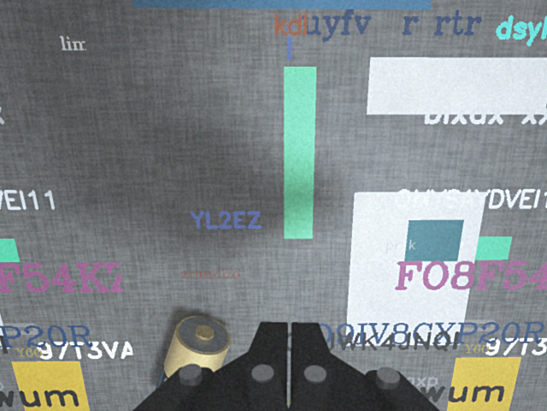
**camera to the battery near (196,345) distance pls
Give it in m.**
0.156

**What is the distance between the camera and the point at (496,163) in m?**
0.151

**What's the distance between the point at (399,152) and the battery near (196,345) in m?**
0.123

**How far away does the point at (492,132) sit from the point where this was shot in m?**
0.147

